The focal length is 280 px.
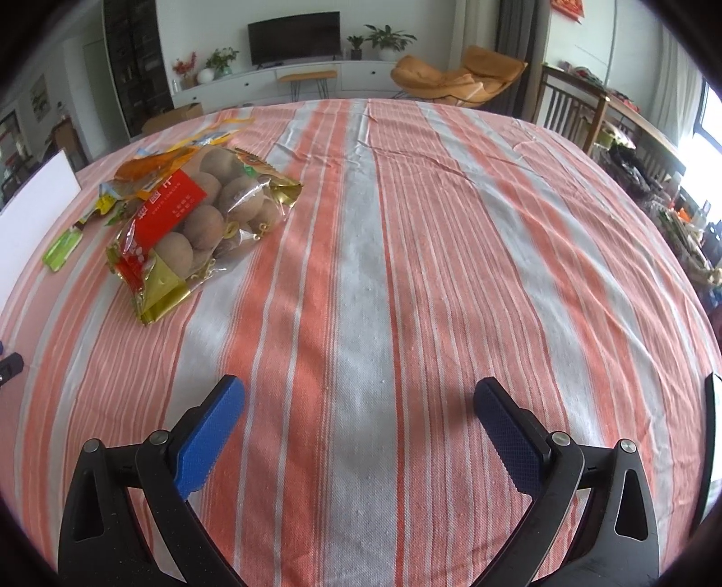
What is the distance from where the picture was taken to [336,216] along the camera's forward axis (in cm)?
18.7

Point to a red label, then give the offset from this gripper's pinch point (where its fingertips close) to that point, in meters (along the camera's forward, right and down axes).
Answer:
(171,202), offset (-0.008, -0.102, -0.089)

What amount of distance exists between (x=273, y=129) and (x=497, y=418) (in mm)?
385

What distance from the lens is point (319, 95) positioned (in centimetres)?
203.8

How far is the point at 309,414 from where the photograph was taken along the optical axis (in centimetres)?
11.0

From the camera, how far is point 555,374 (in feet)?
0.380

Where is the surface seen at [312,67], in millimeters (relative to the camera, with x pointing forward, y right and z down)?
(1853, -410, -2096)

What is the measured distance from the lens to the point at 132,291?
117 mm

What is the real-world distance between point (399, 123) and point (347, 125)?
6.9 centimetres

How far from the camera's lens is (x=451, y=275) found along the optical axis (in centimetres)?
15.6

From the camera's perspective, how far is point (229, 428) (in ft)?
0.307

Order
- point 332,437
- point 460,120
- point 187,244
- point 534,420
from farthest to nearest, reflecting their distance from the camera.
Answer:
point 460,120 → point 187,244 → point 332,437 → point 534,420

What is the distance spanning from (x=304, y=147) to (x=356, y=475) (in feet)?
0.963

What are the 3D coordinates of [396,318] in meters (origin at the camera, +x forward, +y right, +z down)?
(0.139, 0.020, 0.010)

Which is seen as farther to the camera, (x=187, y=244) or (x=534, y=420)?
(x=187, y=244)

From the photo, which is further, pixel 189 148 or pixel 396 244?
pixel 189 148

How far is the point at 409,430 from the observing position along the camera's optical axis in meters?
0.106

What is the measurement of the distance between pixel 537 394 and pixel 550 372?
0.016 metres
